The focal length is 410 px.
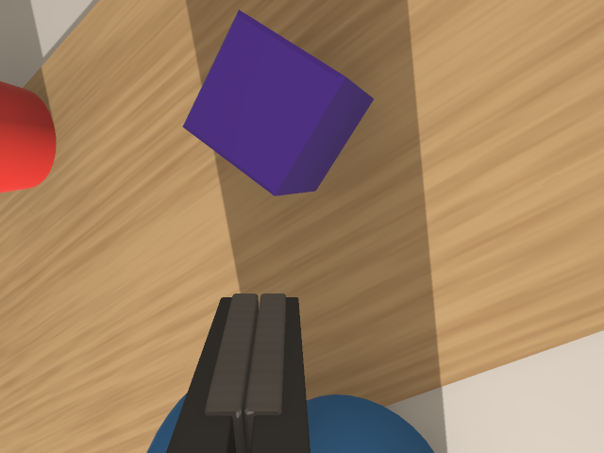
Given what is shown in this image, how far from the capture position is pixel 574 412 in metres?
0.136

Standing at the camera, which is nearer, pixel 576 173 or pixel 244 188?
pixel 576 173

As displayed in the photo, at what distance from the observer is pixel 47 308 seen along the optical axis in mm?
225

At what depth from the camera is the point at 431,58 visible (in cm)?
13.7

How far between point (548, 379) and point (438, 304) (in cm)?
4.3

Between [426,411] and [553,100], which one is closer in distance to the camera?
[553,100]

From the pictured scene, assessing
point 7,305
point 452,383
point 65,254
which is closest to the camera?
point 452,383

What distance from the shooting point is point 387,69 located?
0.142 metres

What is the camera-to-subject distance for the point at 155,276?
0.193 m

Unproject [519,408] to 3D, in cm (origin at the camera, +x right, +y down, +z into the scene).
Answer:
(7.6, 6.3, 14.2)

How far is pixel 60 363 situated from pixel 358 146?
20.2 centimetres

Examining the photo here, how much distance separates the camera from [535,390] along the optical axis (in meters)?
0.139

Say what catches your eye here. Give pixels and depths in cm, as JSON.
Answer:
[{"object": "cube", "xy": [275, 109], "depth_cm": 11.8}]

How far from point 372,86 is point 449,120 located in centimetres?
3.0

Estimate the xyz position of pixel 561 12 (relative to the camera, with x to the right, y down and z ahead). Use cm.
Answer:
(7.7, -6.4, 12.2)

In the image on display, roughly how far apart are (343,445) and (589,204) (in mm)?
109

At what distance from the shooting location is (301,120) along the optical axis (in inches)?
4.53

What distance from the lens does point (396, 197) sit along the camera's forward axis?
147mm
